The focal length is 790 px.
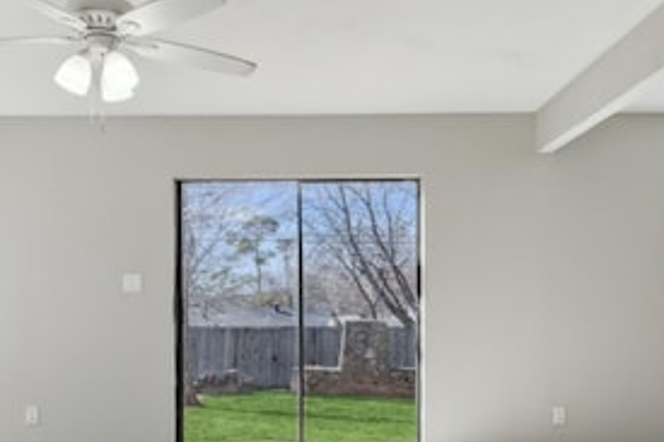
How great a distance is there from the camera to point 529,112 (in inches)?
232

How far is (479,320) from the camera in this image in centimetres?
577

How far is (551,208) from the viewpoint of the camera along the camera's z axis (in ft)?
19.3

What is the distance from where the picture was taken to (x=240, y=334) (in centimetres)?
614

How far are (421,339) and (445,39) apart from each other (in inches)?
94.5

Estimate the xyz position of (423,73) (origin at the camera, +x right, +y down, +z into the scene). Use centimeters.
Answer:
(53, -85, 481)

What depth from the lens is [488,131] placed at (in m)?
5.93

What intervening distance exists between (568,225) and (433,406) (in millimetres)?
1642

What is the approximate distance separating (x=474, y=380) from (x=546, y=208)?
4.44 ft

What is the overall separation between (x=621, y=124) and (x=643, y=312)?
138cm

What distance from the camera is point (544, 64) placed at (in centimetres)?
463

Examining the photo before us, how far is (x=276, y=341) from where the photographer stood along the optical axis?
6118 mm

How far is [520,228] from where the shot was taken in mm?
5865

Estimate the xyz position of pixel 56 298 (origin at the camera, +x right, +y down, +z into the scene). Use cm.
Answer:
(-203, 58, 573)

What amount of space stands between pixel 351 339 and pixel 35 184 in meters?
2.67

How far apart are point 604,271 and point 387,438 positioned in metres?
2.08

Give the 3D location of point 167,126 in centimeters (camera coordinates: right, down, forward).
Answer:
(-121, -68, 590)

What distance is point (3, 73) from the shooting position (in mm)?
4716
